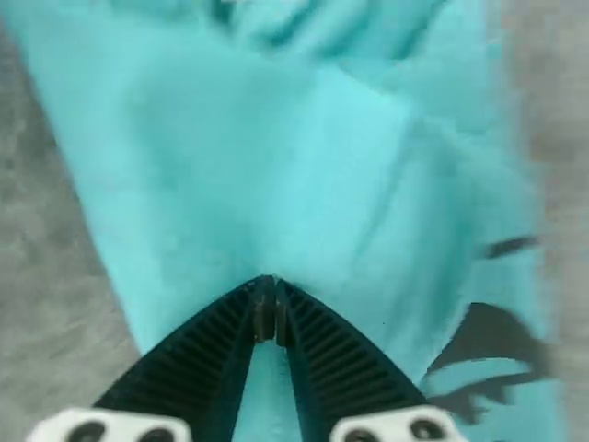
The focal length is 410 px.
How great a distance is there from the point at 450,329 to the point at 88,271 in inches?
4.54

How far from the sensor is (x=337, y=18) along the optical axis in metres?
0.104

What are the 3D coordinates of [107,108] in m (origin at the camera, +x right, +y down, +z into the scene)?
(-0.050, -0.029, 0.107)

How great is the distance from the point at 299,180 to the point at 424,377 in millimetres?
77

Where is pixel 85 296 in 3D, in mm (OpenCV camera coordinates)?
(-69, 24, 132)

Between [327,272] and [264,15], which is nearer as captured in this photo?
[264,15]

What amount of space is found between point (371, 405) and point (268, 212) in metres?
0.059

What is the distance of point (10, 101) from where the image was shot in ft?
0.368

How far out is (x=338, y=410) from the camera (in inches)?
3.24

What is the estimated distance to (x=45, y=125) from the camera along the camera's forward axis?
113 mm

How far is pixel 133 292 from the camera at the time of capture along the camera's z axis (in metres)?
0.124

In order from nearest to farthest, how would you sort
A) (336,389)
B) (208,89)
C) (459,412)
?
(336,389) < (208,89) < (459,412)

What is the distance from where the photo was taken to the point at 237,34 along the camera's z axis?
0.341 feet

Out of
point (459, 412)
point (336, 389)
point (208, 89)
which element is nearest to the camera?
point (336, 389)

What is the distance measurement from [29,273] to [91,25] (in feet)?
0.252

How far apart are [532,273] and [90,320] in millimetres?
142

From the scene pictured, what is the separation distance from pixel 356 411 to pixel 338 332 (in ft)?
0.077

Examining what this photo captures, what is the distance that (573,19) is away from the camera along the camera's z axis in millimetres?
115

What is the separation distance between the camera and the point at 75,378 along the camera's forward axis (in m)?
0.142

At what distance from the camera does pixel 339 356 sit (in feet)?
0.316

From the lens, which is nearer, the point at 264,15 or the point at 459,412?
the point at 264,15

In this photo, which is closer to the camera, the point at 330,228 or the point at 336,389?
the point at 336,389

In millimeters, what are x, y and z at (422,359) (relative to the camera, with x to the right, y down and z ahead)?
(39, 45, 135)
